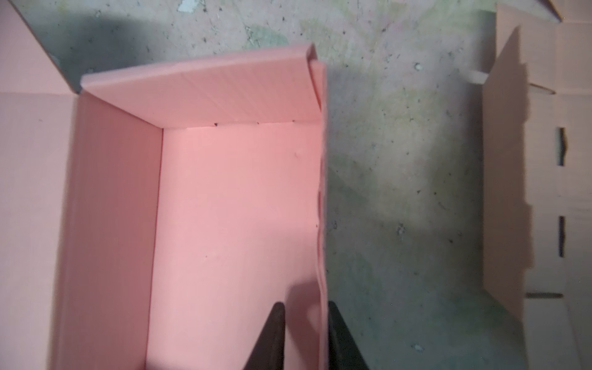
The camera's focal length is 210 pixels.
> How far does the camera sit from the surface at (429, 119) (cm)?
12.0 cm from the camera.
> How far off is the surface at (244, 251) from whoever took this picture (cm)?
Depth: 11.3 cm.
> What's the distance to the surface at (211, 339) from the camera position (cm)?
Maybe 11.3 cm.
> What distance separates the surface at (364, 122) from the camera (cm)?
It's 12.2 cm away.
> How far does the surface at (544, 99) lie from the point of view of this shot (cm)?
Looks like 11.7 cm.
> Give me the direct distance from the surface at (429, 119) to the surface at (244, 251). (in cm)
About 12.5 cm, straight-line.
